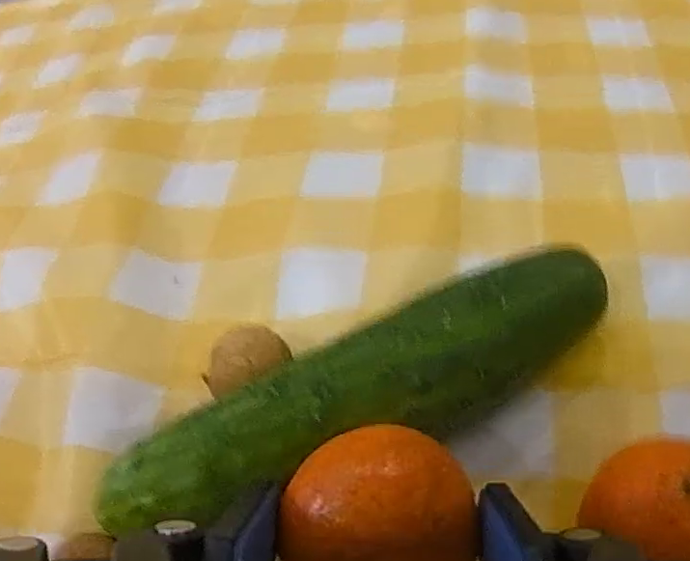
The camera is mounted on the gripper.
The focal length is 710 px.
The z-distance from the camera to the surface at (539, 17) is 13.5 in.
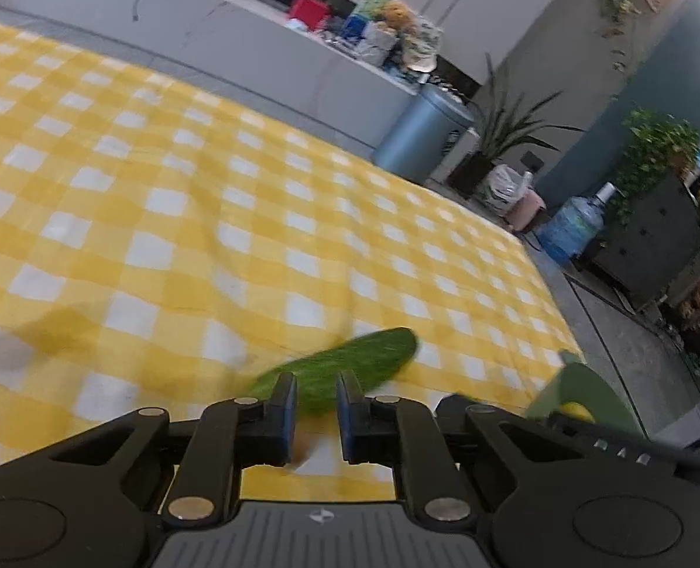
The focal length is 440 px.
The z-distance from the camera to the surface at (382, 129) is 68.9 in.
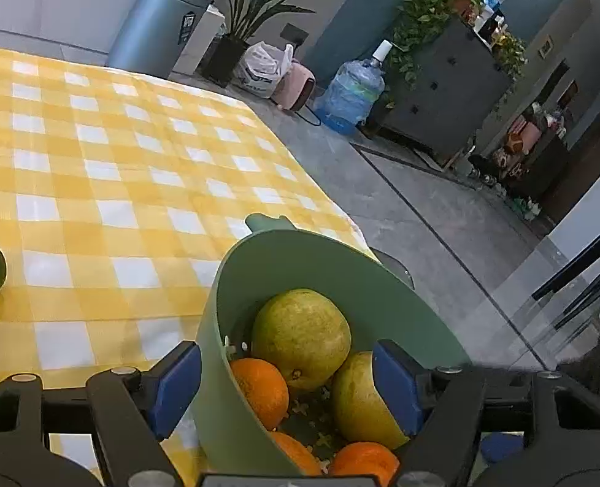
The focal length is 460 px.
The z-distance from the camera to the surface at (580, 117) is 179.0 in.
